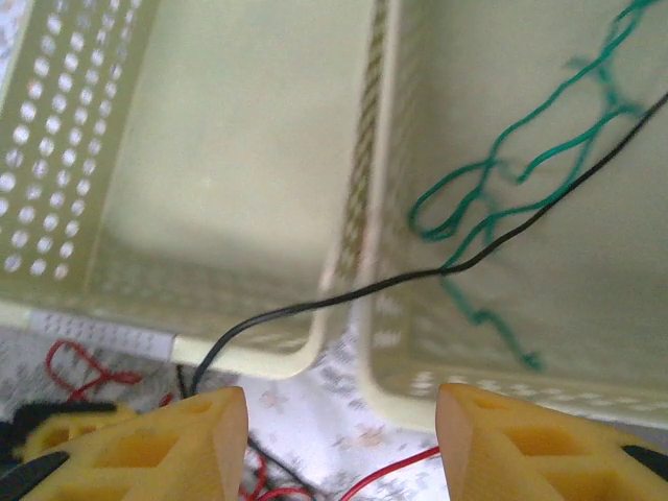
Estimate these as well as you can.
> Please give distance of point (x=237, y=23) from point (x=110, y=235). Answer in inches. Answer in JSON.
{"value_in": 7.1}
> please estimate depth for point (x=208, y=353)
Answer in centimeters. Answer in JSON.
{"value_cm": 16.8}
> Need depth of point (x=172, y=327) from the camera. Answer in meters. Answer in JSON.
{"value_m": 0.190}
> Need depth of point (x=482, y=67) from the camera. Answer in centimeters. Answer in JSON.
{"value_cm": 24.9}
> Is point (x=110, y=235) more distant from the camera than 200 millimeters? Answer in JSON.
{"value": true}
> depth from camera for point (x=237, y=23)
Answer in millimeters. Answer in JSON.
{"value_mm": 300}
